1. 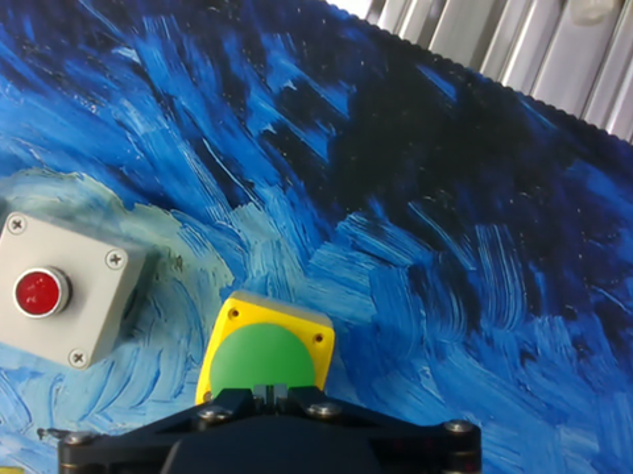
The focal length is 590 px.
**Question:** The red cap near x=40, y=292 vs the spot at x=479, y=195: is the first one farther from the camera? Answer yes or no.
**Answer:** No.

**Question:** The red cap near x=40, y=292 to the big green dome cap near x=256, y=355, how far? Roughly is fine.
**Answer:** Roughly 0.12 metres.

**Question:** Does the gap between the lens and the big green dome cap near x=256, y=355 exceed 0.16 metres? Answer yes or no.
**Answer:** Yes.

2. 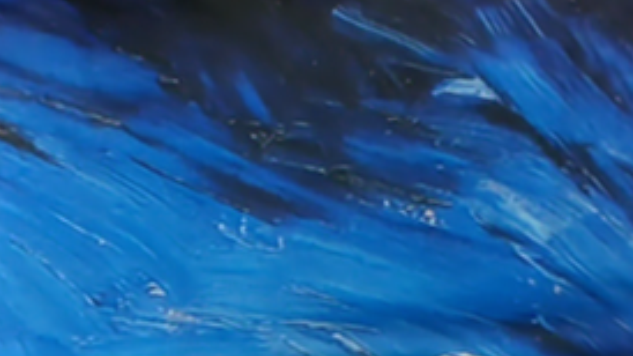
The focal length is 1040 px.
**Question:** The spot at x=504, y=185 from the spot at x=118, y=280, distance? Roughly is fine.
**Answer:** Roughly 0.13 metres.

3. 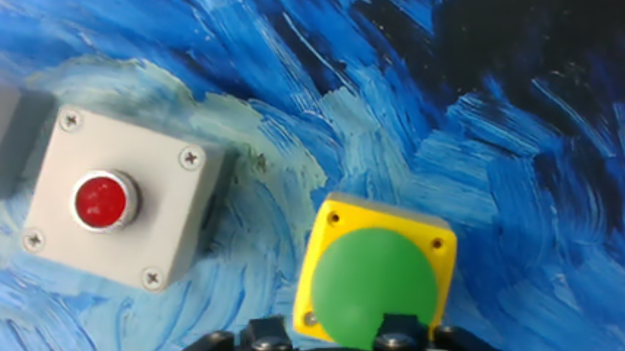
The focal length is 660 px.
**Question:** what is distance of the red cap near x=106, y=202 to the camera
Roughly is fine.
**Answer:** Roughly 0.31 metres.

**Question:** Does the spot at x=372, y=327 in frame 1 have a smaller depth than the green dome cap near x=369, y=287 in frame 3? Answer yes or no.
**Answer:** No.

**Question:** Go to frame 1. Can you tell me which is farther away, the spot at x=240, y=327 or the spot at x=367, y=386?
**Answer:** The spot at x=367, y=386.

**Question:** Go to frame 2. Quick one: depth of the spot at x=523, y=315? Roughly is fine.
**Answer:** Roughly 0.34 metres.

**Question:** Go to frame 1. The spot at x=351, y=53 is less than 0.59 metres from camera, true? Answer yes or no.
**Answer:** Yes.

